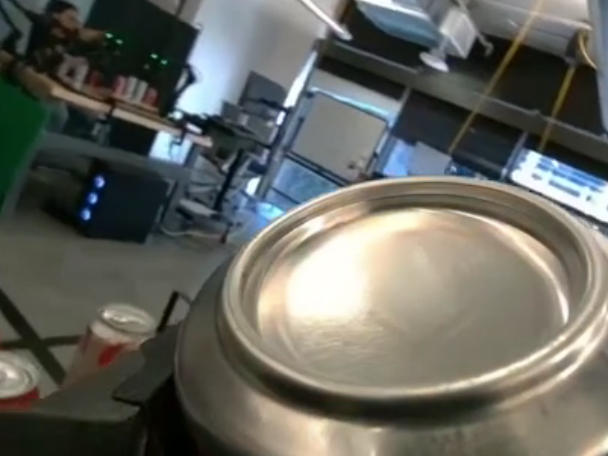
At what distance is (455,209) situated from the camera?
0.292ft

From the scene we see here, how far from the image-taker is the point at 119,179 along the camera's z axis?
10.215 ft

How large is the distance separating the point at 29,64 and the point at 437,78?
2639 millimetres

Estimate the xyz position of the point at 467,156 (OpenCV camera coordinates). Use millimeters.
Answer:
(1189, -517, 3448)

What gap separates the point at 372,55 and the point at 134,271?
2459mm

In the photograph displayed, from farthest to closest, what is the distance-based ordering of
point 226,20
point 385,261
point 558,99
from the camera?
point 226,20 > point 558,99 > point 385,261

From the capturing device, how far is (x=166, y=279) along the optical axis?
3096 millimetres

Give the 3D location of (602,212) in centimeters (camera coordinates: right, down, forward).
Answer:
(192.6, -9.8, 295.0)

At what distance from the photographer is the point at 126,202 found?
3209 mm

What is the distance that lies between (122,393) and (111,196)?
3272 millimetres

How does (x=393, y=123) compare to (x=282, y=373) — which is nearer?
(x=282, y=373)

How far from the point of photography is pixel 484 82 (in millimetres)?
3452

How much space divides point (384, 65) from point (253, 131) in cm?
116.6

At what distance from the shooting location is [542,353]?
2.24 inches

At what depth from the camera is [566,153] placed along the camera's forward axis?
10.196ft

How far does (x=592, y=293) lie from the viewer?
6.3 centimetres

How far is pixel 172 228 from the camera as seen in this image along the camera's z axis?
146.03 inches

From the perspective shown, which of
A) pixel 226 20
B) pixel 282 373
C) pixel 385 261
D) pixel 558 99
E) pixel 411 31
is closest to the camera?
pixel 282 373

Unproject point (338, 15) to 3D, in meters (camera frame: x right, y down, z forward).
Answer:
(0.309, -1.841, 4.239)

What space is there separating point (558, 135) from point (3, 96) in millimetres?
3402

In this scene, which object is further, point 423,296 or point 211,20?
point 211,20

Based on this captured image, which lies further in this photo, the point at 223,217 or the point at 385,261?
the point at 223,217

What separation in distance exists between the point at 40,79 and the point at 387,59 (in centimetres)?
241.9
